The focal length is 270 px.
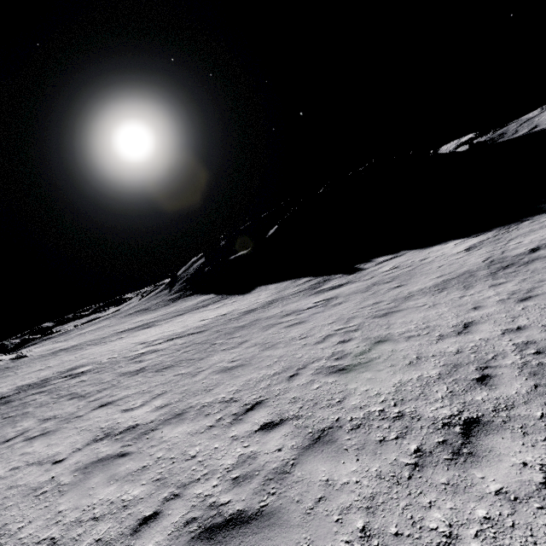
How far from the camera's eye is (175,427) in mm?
6391

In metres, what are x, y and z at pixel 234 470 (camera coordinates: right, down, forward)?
(-0.63, 3.21, 4.43)

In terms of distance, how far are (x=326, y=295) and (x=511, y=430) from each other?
43.4 ft

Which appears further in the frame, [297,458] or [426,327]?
[426,327]

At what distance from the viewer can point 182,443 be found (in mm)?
5668

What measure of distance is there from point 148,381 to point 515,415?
425 inches

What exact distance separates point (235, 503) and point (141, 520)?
4.80ft

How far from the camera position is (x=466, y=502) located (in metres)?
2.95

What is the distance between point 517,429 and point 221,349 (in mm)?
10137

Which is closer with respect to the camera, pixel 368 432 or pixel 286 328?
pixel 368 432

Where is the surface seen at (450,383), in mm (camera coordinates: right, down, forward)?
(3250, 2028, 5012)

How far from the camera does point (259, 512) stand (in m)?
3.55

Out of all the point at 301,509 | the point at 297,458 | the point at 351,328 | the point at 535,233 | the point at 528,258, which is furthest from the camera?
the point at 535,233

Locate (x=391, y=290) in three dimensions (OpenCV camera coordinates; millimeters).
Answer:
(5772, 854, 13336)

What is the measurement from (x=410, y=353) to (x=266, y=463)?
4.23 meters

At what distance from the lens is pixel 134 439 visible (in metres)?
6.39

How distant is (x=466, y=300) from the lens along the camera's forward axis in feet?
29.6

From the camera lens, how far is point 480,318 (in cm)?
738

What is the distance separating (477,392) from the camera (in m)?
4.55

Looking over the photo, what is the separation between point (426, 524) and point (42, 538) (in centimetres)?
552

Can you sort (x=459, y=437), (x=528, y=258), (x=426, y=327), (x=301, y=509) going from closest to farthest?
(x=301, y=509) → (x=459, y=437) → (x=426, y=327) → (x=528, y=258)

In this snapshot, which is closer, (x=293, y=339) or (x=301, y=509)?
(x=301, y=509)

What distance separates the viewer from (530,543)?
2461 mm
